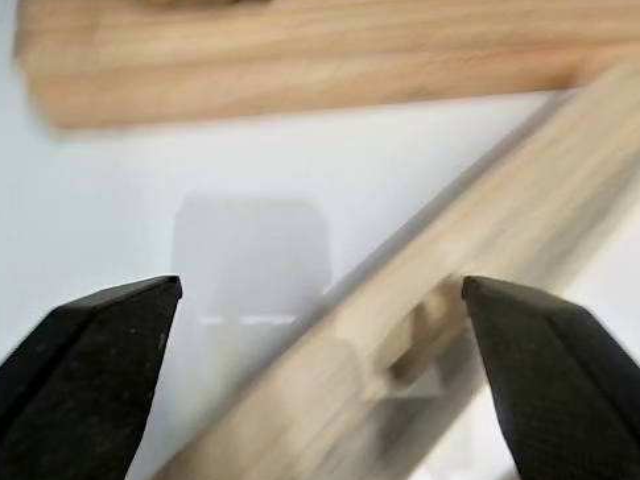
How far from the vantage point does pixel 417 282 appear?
0.111 meters

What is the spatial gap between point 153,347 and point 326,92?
106 mm

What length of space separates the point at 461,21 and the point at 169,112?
0.355ft

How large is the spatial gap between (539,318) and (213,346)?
0.090 m

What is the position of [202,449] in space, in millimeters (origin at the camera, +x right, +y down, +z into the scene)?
(-27, 48, 90)

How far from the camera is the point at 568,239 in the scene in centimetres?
12.4

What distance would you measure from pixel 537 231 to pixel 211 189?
0.108 metres

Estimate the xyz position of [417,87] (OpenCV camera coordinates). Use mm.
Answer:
(37, -58, 155)

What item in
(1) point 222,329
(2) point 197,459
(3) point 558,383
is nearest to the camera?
(3) point 558,383

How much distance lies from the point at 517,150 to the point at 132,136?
13.3 centimetres

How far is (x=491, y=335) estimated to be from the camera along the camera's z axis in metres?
0.085

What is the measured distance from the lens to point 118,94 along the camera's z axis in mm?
136

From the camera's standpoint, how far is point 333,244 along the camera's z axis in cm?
13.7

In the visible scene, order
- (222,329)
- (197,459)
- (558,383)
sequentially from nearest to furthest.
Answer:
1. (558,383)
2. (197,459)
3. (222,329)

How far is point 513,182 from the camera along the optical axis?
0.127m

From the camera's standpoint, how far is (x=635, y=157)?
13.8 centimetres

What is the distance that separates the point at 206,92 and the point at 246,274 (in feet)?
0.209

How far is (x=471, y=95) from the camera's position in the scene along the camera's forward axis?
16.3 cm

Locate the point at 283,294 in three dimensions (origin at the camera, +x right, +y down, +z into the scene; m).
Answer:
(-0.012, 0.018, 0.129)

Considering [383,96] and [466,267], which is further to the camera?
[383,96]

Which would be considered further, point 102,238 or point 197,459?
point 102,238

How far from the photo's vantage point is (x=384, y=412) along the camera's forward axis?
9.9 centimetres

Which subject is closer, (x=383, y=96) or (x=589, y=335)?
(x=589, y=335)
